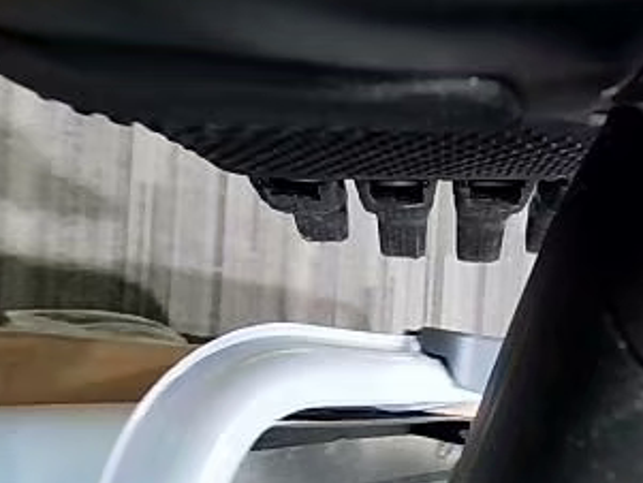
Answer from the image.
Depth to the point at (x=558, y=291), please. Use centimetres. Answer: 6.7 centimetres
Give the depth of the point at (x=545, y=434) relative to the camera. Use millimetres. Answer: 69 millimetres
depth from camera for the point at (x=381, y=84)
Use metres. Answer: 0.066 metres
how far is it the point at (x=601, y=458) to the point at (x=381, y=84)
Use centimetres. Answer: 4.6 centimetres
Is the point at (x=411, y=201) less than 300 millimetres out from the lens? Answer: yes
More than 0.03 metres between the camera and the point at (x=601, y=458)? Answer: yes
